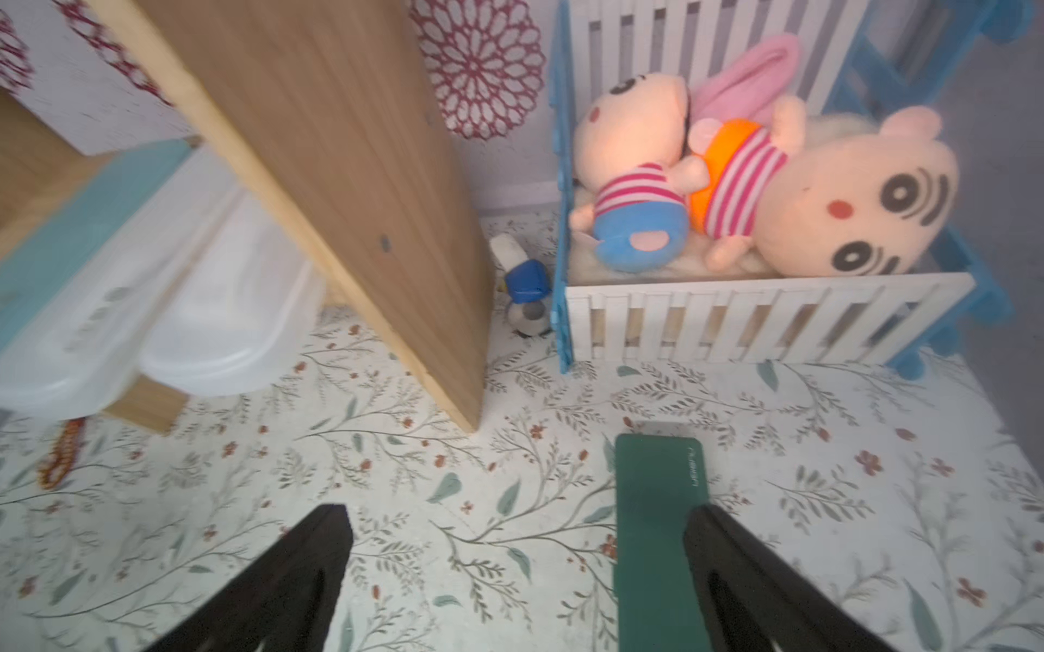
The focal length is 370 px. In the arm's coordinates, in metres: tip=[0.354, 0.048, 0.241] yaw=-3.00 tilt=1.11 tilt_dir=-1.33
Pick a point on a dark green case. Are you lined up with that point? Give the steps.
Dark green case: pixel (655, 507)
Going straight down, the gripper lands at: (576, 583)
Error right in the image ≈ 0.065 m
Error up in the image ≈ 0.044 m
Image right, in the arm's axes = (cos(yaw), sin(yaw)) = (cos(-3.00), sin(-3.00)) = (-0.990, -0.141)
Image up, in the arm's axes = (-sin(yaw), cos(yaw)) = (0.141, -0.990)
Move = error right × image right + error up × image up = 0.065 × (-0.990, -0.141) + 0.044 × (0.141, -0.990) = (-0.058, -0.053) m
New position = tip + move = (0.354, 0.048) + (-0.058, -0.053) = (0.296, -0.005) m
Distance to move = √((-0.058)² + (-0.053)²) = 0.079 m
Lined up (within 0.02 m)? 0.079 ≥ 0.02, so no
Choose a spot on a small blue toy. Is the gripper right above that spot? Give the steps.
Small blue toy: pixel (526, 281)
Going straight down, the gripper lands at: (576, 583)
Error right in the image ≈ -0.027 m
Error up in the image ≈ 0.233 m
Image right, in the arm's axes = (cos(yaw), sin(yaw)) = (cos(-3.00), sin(-3.00)) = (-0.990, -0.141)
Image up, in the arm's axes = (-sin(yaw), cos(yaw)) = (0.141, -0.990)
Move = error right × image right + error up × image up = -0.027 × (-0.990, -0.141) + 0.233 × (0.141, -0.990) = (0.060, -0.227) m
New position = tip + move = (0.354, 0.048) + (0.060, -0.227) = (0.414, -0.179) m
Distance to move = √(0.060² + (-0.227)²) = 0.235 m
Lined up (within 0.02 m)? 0.235 ≥ 0.02, so no
